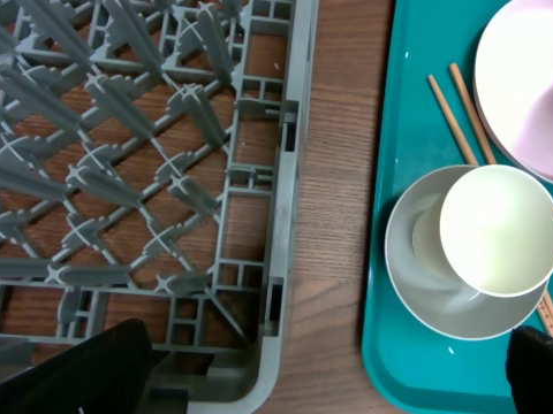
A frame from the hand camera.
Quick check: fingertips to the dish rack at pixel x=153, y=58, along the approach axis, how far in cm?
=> 21.6 cm.
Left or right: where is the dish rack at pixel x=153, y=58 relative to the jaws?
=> Pretty sure it's left.
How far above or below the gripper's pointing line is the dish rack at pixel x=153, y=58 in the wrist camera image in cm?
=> I'd say 5.2 cm up.
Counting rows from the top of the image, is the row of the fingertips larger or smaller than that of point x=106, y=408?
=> The row number is smaller for the fingertips.
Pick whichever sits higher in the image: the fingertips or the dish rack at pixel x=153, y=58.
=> The dish rack at pixel x=153, y=58 is higher in the image.
